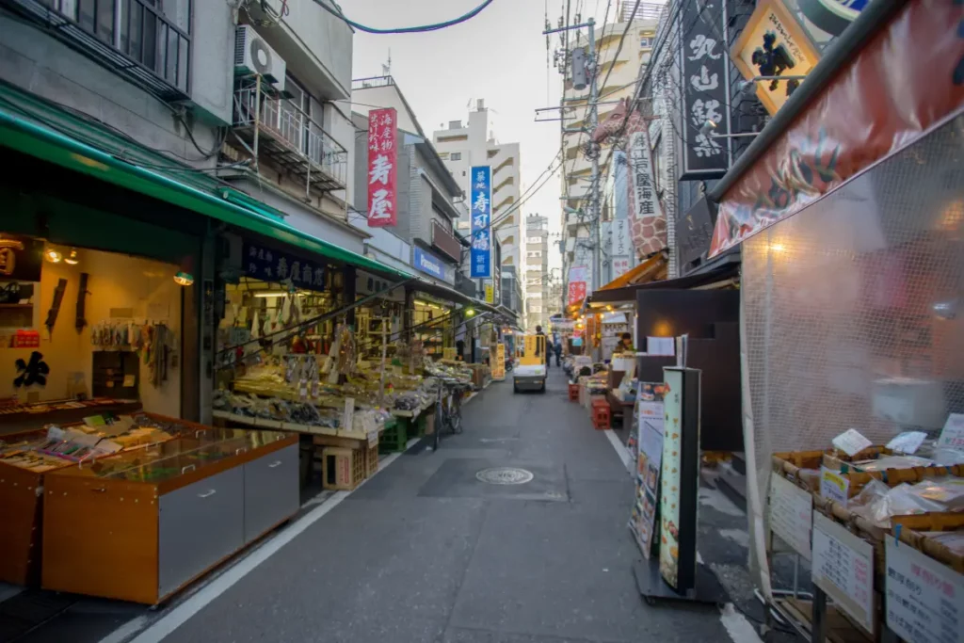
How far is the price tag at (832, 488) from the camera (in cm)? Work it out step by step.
Opposite edges: (822, 466), (845, 506)
Actual size ≈ 29.6 cm
Size in the image = √((845 − 822)² + (506 − 466)²) = 46 px
Focal length ≈ 460 px
Depth = focal length × actual size / size in the image = 460 × 29.6 / 46 = 296.0 cm
